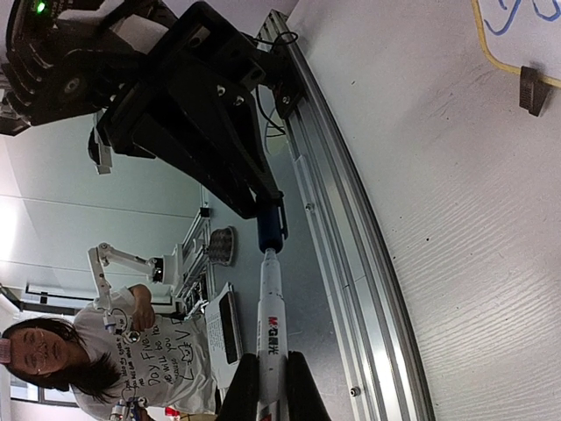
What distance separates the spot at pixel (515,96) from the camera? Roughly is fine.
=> It's about 7 in away.
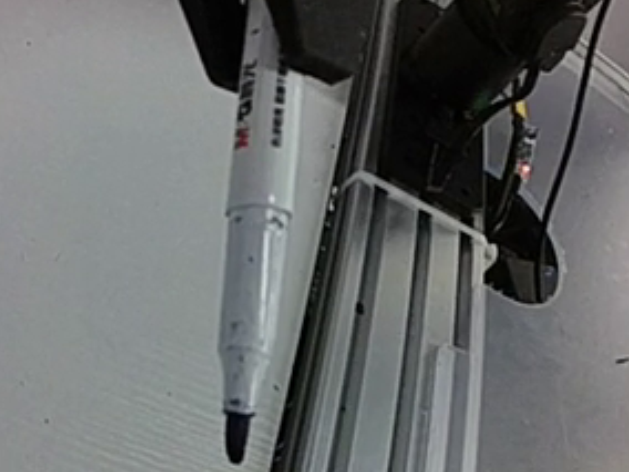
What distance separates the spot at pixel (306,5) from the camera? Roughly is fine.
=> It's about 4 in away.
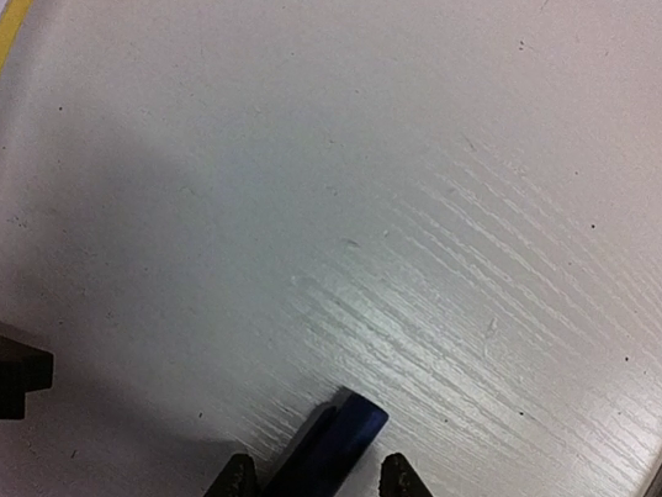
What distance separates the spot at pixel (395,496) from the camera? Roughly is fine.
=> It's about 3 in away.
